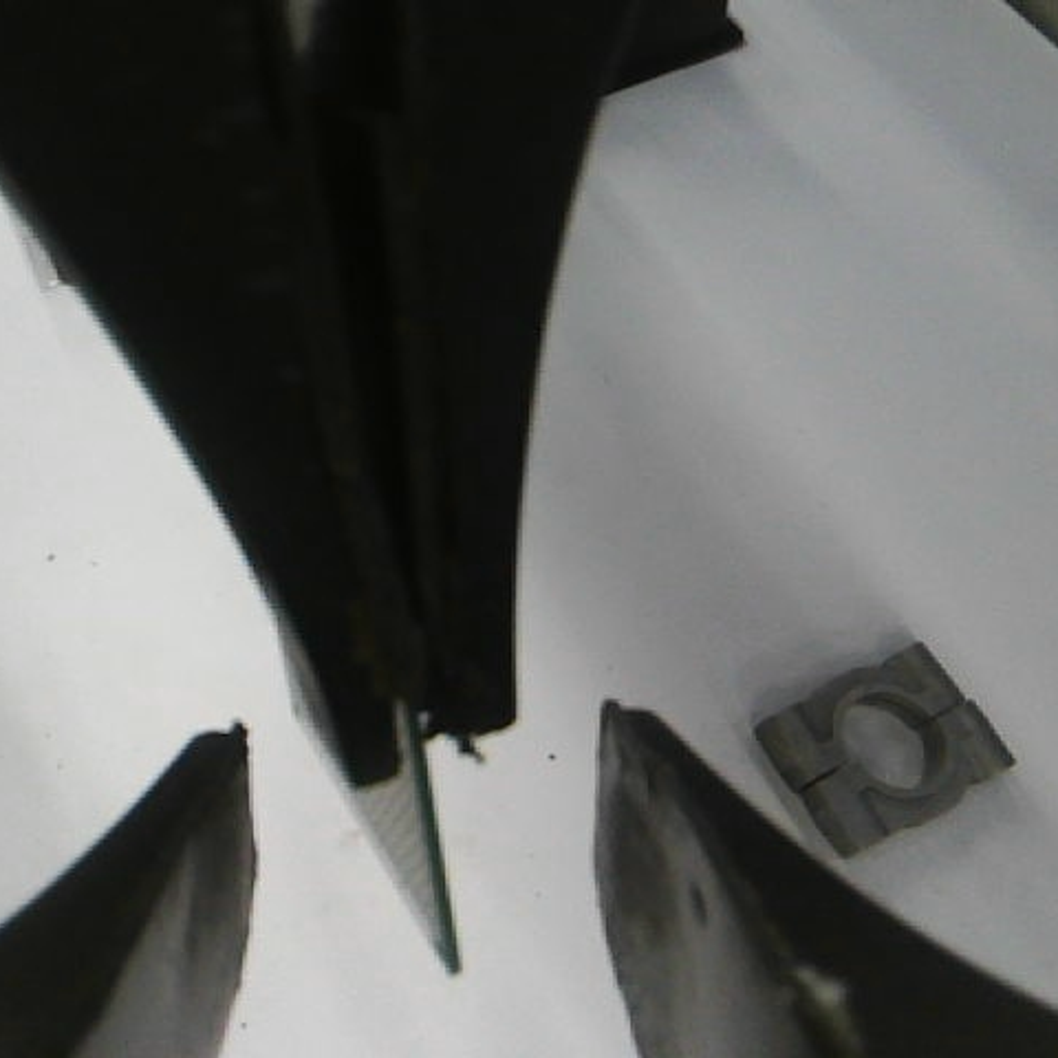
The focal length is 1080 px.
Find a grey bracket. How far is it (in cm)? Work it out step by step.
Position in the image: (858, 810)
Edge pixels: (800, 796), (969, 700)
Size in pixels = √((969 − 800)² + (796 − 700)²) = 194 px
True size ≈ 5.2 cm
Depth = focal length × true size / size in pixels = 1080 × 5.2 / 194 = 28.9 cm
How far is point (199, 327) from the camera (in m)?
0.07
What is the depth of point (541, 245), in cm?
8.2
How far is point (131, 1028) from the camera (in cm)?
7.1
